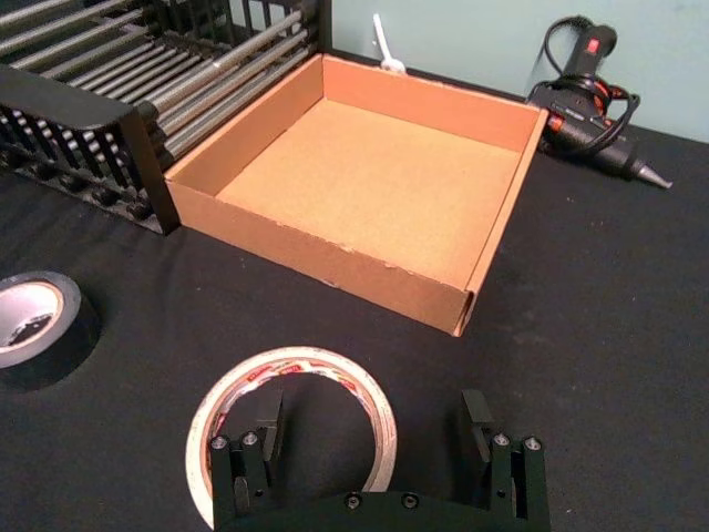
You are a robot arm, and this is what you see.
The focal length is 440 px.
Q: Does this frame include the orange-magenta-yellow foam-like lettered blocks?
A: No.
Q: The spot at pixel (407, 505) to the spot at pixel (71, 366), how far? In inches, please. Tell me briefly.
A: approx 7.6 in
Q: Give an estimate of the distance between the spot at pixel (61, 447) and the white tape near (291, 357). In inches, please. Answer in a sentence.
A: They're about 4.4 in apart.
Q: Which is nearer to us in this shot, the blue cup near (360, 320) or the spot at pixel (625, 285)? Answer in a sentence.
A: This image doesn't seem to have a blue cup in it.
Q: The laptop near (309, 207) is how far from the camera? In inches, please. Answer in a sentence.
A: No laptop in view, so I can't say.
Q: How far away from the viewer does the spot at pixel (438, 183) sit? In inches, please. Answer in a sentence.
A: The spot at pixel (438, 183) sits about 13.0 in away.
